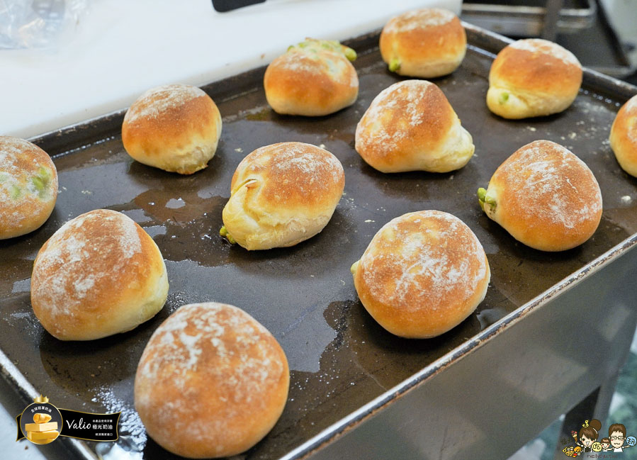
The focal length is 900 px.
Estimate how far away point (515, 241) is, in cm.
63.2
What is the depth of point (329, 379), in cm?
52.2
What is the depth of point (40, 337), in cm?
54.8
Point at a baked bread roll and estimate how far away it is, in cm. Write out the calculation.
Position in the image: (211, 382)
Edge pixels: (161, 446), (256, 321)
Size in the image = √((256 − 161)² + (446 − 321)²) = 157 px
Physical size ≈ 8.0 cm
Depth = focal length × physical size ÷ size in the image = 900 × 8.0 ÷ 157 = 45.9 cm
